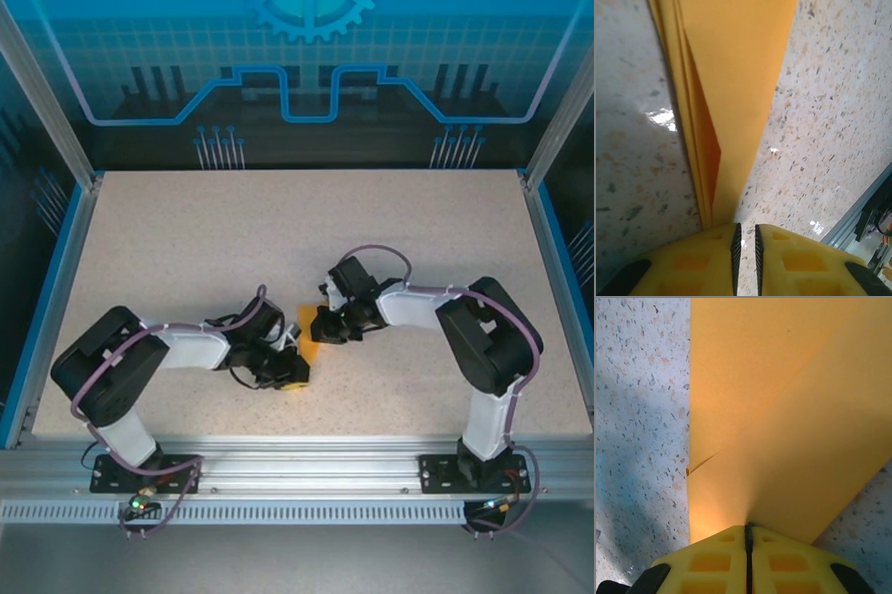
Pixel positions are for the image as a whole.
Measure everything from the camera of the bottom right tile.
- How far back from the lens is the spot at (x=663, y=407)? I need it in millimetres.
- It's roughly 104 mm from the lens.
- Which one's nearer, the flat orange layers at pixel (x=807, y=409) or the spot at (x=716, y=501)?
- The flat orange layers at pixel (x=807, y=409).
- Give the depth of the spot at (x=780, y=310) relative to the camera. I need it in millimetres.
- I'd say 65 mm.
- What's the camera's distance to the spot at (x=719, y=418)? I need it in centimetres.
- About 8.7 cm.
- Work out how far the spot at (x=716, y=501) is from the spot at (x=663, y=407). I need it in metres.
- ~0.046 m
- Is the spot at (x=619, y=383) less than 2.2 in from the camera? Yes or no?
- no
